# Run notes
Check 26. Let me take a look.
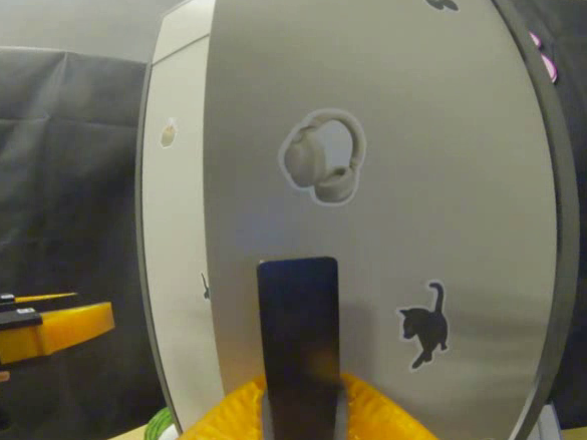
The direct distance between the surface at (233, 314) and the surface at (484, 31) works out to 238 mm.
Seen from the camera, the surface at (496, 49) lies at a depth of 141 mm.
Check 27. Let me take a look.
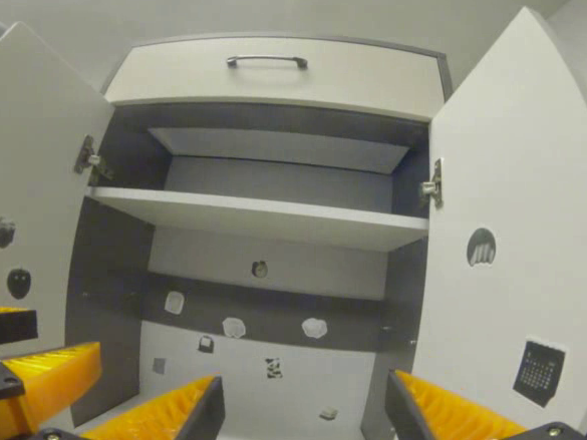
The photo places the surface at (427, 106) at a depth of 407 mm.
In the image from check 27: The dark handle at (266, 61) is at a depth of 435 mm.
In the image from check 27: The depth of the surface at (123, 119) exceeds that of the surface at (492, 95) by 239 mm.
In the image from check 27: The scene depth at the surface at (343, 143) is 536 mm.
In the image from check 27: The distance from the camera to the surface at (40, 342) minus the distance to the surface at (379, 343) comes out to -234 mm.
